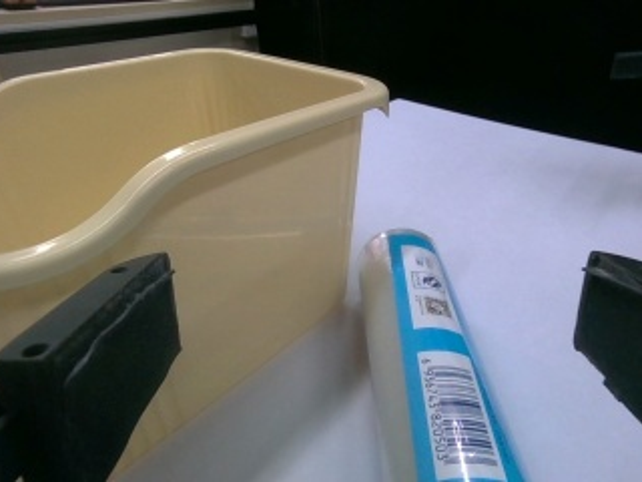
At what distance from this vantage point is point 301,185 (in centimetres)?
22.5

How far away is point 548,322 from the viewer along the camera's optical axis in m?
0.302

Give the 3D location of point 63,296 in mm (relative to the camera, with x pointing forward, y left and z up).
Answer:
(146, 86, -18)

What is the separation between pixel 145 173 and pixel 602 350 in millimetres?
143

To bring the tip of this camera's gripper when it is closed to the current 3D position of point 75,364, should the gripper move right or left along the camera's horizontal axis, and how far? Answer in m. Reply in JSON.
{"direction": "left", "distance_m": 0.047}

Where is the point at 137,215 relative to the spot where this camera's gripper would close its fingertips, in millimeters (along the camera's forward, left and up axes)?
(38, 76, 16)

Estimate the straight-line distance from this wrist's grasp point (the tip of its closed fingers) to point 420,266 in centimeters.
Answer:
15.8

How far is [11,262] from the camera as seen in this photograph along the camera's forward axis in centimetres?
12.7

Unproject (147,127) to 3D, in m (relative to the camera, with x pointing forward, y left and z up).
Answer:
(0.300, 0.118, 0.077)

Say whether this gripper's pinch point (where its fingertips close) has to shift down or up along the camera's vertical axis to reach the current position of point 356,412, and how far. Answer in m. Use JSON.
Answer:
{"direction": "down", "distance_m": 0.088}

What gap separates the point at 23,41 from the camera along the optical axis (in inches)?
37.01

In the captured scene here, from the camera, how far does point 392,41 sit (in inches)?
35.26

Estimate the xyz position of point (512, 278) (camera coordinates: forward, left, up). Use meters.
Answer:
(0.343, -0.153, -0.030)

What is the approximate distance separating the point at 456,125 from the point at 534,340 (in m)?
0.421

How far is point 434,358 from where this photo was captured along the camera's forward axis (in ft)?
0.664

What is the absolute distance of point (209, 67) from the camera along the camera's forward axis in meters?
0.314

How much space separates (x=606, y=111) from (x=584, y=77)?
0.063m

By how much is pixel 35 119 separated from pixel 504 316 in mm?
325

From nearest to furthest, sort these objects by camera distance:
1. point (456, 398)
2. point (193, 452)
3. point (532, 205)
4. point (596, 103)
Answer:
point (456, 398), point (193, 452), point (532, 205), point (596, 103)

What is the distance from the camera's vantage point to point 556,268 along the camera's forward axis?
35.4cm

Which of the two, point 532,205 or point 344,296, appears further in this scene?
point 532,205

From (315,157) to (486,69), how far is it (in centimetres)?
67.7

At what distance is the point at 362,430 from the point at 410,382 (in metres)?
0.056

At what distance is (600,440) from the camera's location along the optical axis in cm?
22.9

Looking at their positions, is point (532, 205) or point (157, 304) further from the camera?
point (532, 205)

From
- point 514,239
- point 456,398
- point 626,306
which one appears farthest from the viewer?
point 514,239

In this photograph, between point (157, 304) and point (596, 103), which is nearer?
point (157, 304)
